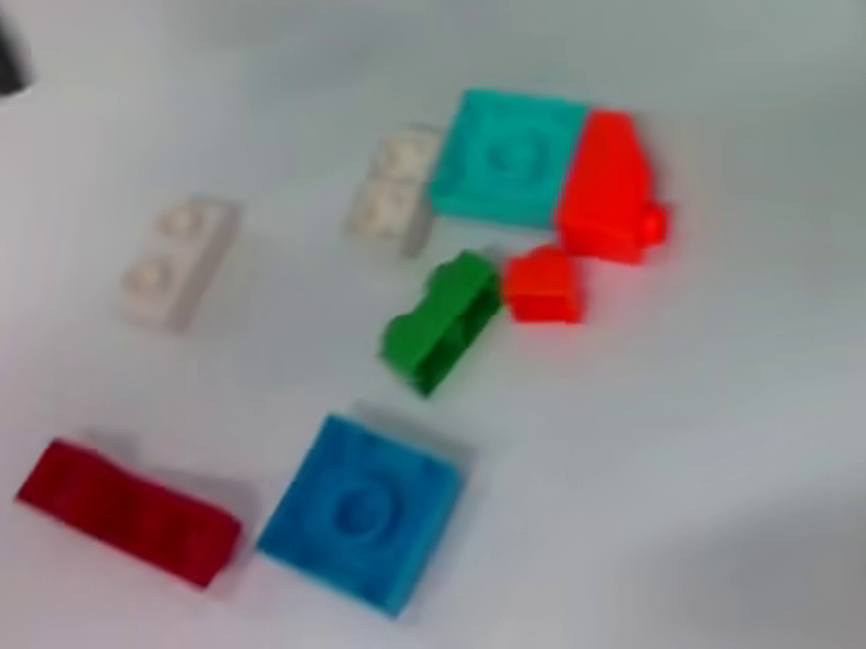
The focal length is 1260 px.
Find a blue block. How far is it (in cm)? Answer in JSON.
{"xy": [359, 518], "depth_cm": 25.8}
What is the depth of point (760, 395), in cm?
27.0
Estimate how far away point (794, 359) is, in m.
0.274
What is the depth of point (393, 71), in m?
0.330
